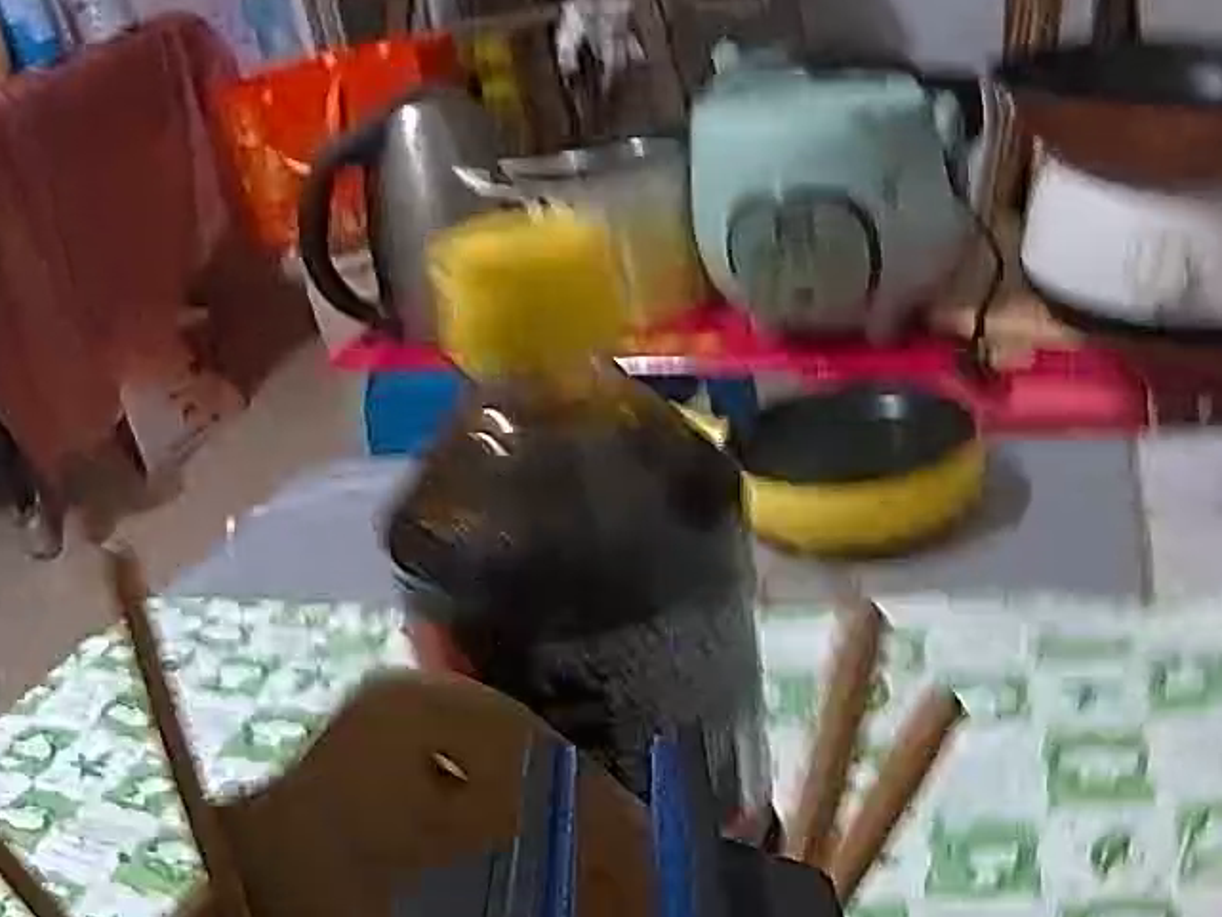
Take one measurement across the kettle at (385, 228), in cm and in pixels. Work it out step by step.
True size ≈ 23.4 cm
Endpoints: (338, 307), (467, 91)
Apparent size = √((467 - 338)² + (307 - 91)²) = 252 px
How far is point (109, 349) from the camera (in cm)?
183.9
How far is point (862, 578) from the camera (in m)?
0.59
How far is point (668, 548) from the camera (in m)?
0.22
